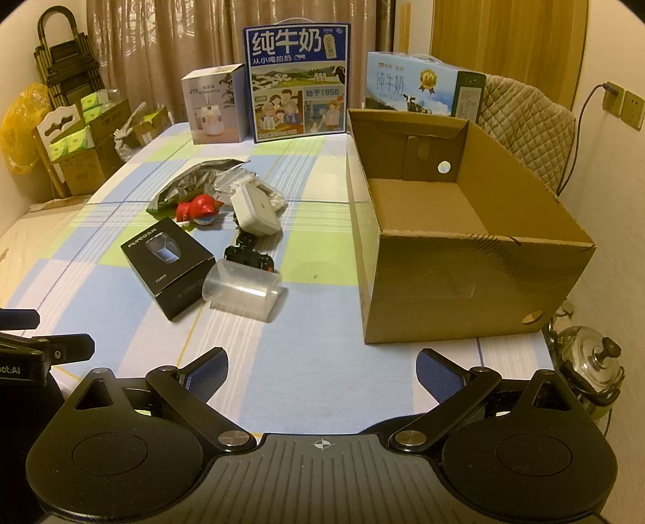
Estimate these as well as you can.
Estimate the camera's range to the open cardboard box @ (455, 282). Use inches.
The open cardboard box @ (455, 282) sits about 8.7 inches away.
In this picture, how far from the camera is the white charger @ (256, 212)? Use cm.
I'd say 35.8 centimeters.
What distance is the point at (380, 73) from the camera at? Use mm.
About 615 millimeters from the camera.
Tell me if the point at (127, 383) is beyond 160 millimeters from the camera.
No.
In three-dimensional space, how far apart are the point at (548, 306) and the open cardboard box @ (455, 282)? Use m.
0.133 meters or so.
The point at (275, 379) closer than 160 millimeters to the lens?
No.
